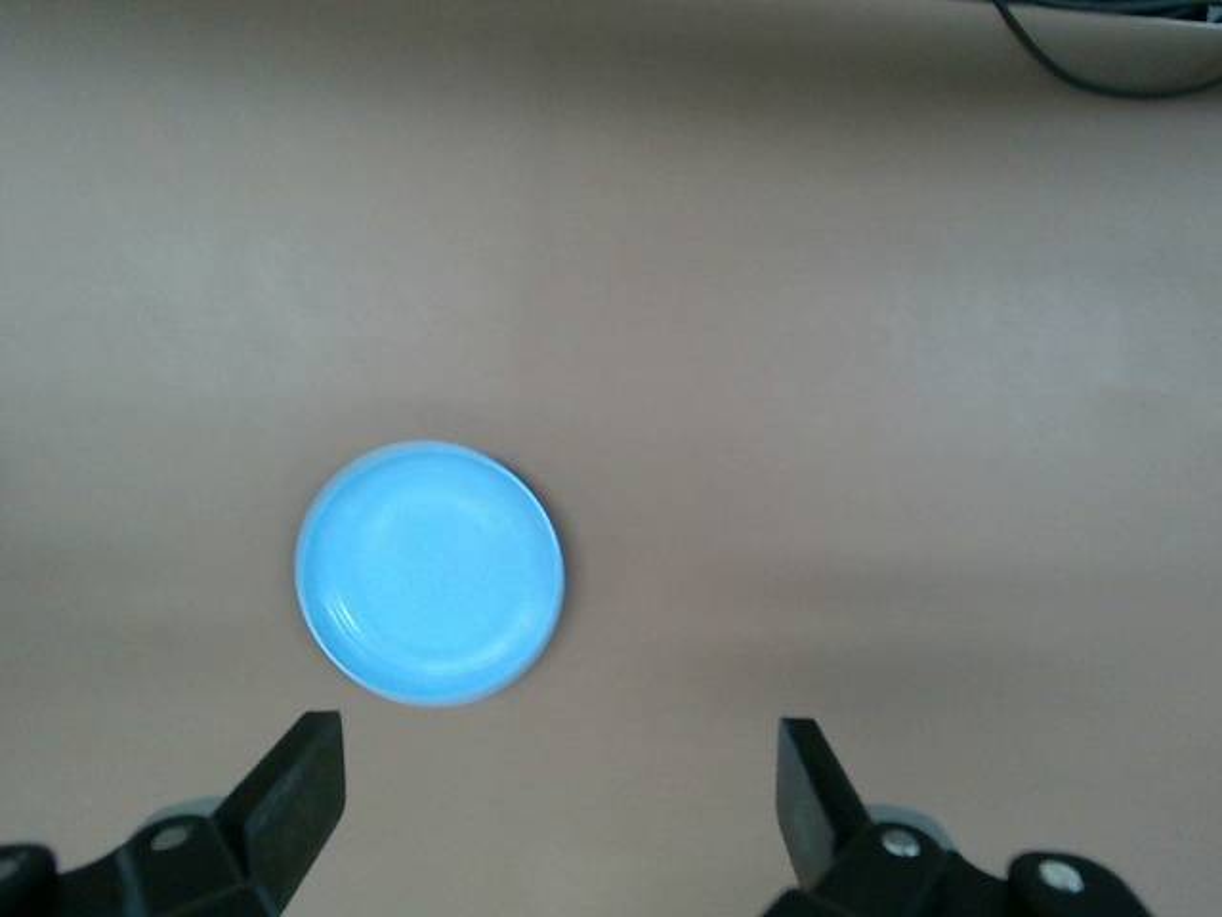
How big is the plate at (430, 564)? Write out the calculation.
Actual size: about 19.9 cm
Edge pixels: (296, 574), (562, 574)
Apparent size = 562 - 296 = 266 px
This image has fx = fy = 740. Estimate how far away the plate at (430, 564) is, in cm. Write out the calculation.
Depth = focal length * actual size / apparent size = 740 * 19.9 / 266 = 55.4 cm
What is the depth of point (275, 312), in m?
0.56
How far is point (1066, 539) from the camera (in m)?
0.60
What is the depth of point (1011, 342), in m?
0.58
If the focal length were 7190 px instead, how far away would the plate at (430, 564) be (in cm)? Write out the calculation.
Depth = focal length * actual size / apparent size = 7190 * 19.9 / 266 = 537.9 cm
